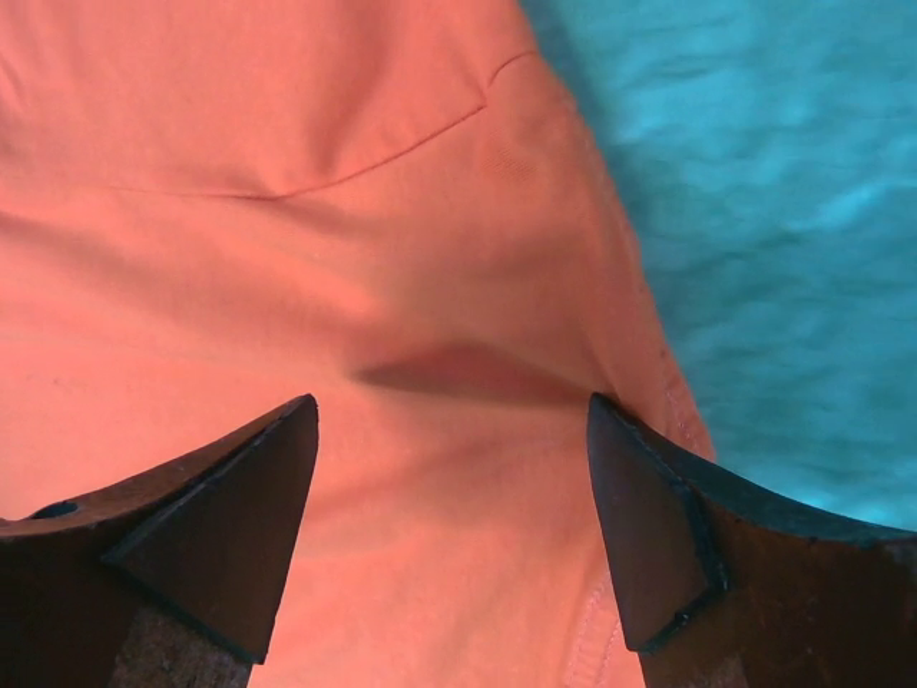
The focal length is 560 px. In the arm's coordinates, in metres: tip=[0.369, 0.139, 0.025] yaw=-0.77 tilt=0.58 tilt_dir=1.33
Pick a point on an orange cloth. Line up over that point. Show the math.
Orange cloth: pixel (348, 201)
Going straight down, the gripper lands at: (464, 392)
Error right in the image ~ -0.032 m
Error up in the image ~ 0.051 m
Image right, in the arm's axes = (cos(yaw), sin(yaw)) = (cos(-0.77), sin(-0.77)) = (0.718, -0.696)
Image up, in the arm's axes = (-sin(yaw), cos(yaw)) = (0.696, 0.718)
Move = error right * image right + error up * image up = -0.032 * (0.718, -0.696) + 0.051 * (0.696, 0.718) = (0.013, 0.059) m
Target = tip + move = (0.369, 0.139) + (0.013, 0.059) = (0.382, 0.198) m
Distance to move = sqrt(0.013**2 + 0.059**2) = 0.060 m
Already lined up (within 0.02 m)? 0.060 >= 0.02, so no
